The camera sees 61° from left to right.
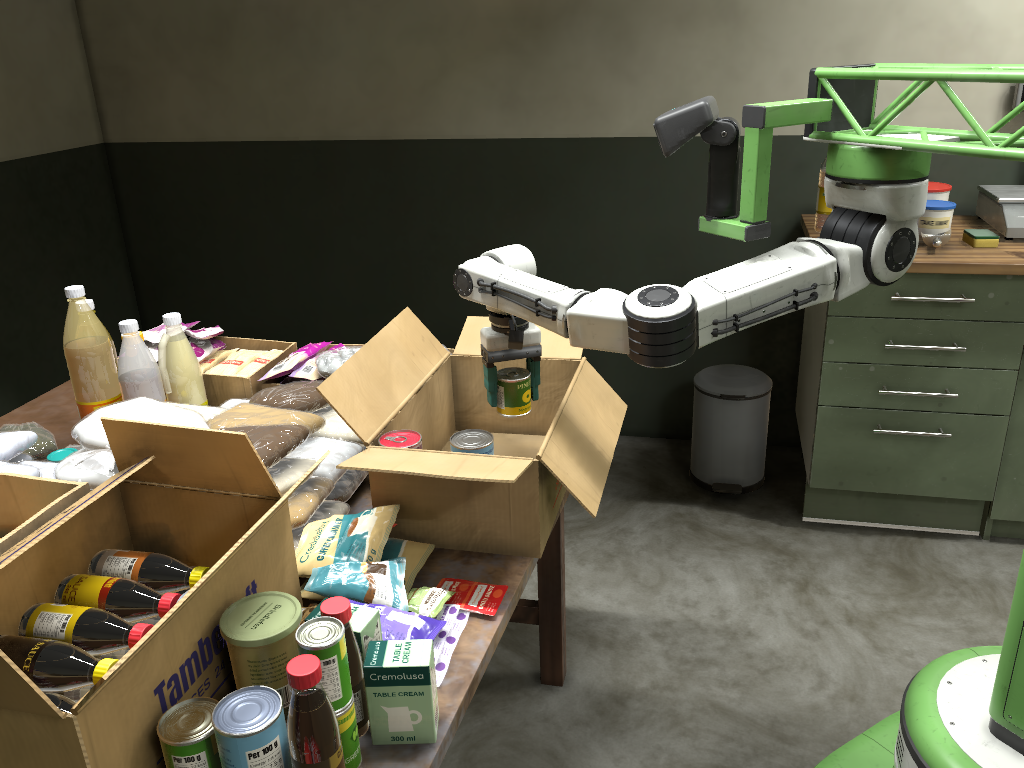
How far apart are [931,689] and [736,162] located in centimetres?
83.5

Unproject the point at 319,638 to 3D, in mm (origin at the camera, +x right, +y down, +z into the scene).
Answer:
(-189, 250, 850)

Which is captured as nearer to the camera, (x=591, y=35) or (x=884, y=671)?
(x=884, y=671)

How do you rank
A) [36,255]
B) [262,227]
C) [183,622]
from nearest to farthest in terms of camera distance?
[183,622], [36,255], [262,227]

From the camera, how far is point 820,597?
2.324 meters

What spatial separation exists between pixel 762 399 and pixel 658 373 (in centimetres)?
50.1

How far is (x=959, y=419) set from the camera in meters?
2.395

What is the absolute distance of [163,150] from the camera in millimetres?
3281

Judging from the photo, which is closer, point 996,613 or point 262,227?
point 996,613

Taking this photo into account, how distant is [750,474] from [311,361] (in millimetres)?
1672

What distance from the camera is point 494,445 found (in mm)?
1602

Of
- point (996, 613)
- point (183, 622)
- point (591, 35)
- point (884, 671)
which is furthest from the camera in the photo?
point (591, 35)

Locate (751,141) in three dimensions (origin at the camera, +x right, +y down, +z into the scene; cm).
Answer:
(32.6, -33.1, 117.9)

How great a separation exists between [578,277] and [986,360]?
1.334 meters

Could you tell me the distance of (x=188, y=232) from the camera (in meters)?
3.388

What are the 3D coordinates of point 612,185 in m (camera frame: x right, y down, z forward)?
(0.343, -0.677, 2.951)

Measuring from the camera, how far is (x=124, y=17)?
3121 millimetres

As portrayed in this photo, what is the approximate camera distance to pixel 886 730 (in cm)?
154.0

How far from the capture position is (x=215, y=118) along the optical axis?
318.7cm

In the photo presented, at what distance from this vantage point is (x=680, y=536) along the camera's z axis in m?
2.627

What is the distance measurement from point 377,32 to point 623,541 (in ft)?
6.159

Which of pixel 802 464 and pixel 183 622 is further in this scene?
pixel 802 464

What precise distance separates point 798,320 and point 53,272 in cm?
264.2
